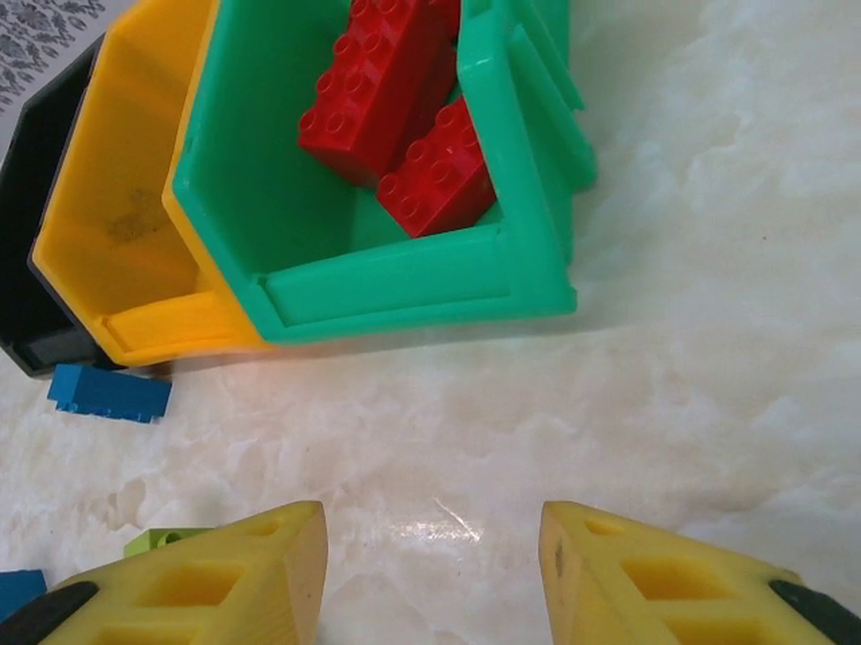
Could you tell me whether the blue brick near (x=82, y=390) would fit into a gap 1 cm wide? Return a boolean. false
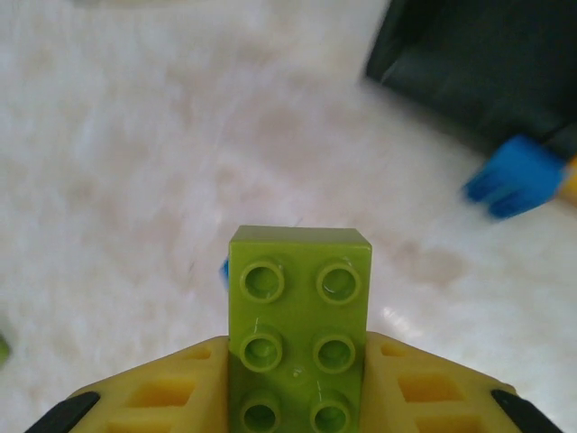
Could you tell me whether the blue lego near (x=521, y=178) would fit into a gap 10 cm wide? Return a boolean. true
